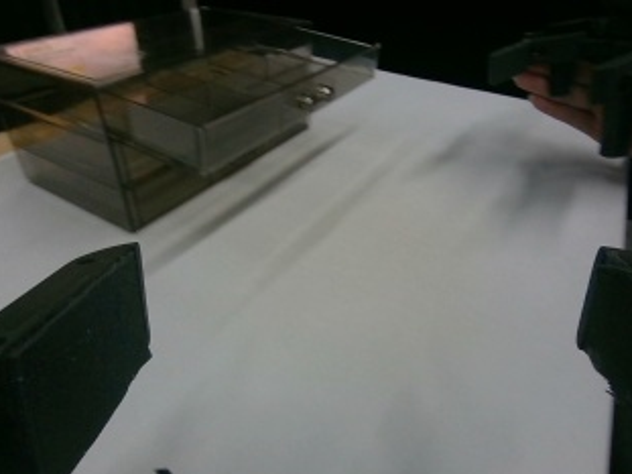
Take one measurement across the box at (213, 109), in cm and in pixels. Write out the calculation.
Actual size ≈ 29.3 cm
Edges: (15, 148), (367, 80)
Size in the image = √((367 − 15)² + (148 − 80)²) = 359 px
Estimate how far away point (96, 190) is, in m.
0.316
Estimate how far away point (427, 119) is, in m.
0.512
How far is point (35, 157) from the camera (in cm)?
34.2
